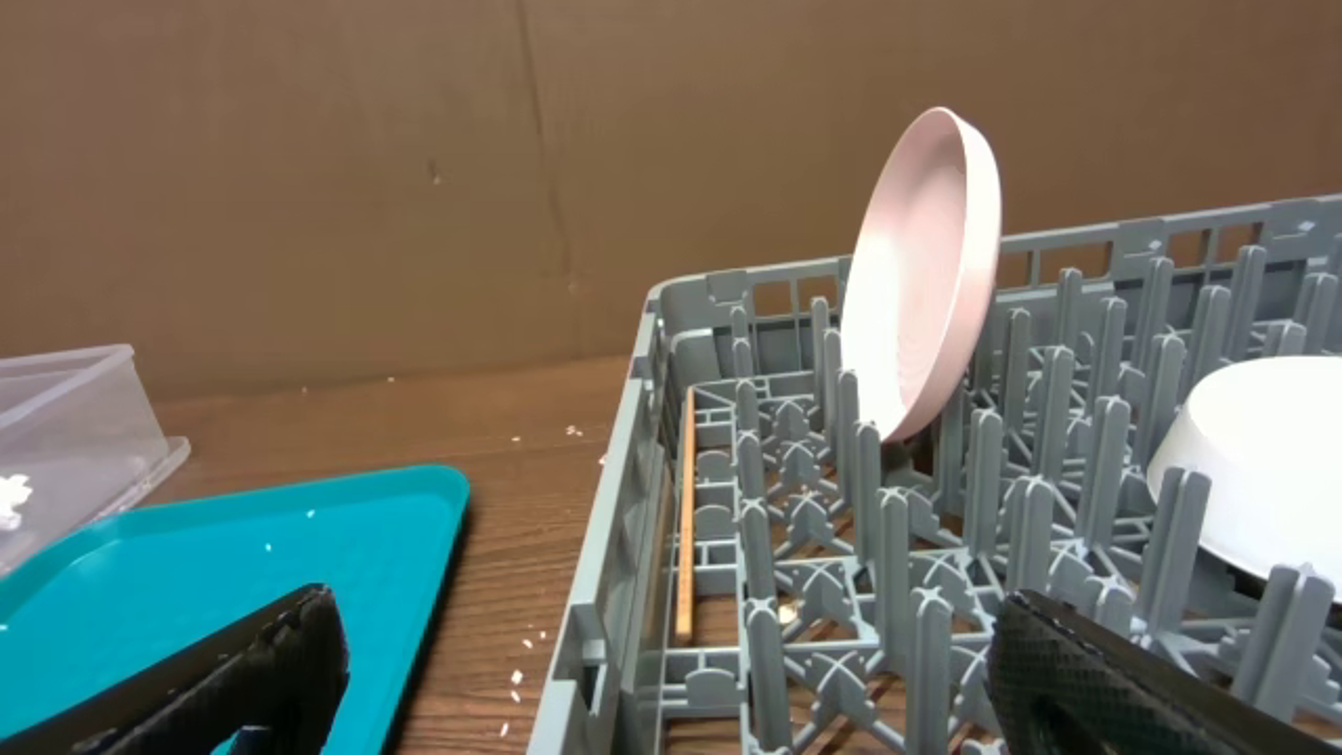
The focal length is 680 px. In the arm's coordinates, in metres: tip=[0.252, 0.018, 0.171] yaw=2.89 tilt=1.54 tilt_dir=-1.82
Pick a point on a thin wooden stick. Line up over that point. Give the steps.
Thin wooden stick: at (686, 525)
Where the gripper would land: below the image
Error right in the image ≈ -0.013 m
Error up in the image ≈ 0.225 m
Image right, in the arm's axes = (cos(yaw), sin(yaw)) = (cos(2.89), sin(2.89)) = (-0.969, 0.249)
Image up, in the arm's axes = (-sin(yaw), cos(yaw)) = (-0.249, -0.969)
Move = error right × image right + error up × image up = -0.013 × (-0.969, 0.249) + 0.225 × (-0.249, -0.969) = (-0.043, -0.221) m
New position = tip + move = (0.252, 0.018) + (-0.043, -0.221) = (0.209, -0.203) m
Length of the move = √((-0.043)² + (-0.221)²) = 0.225 m
Lined up to begin with (within 0.02 m)? 0.225 ≥ 0.02, so no
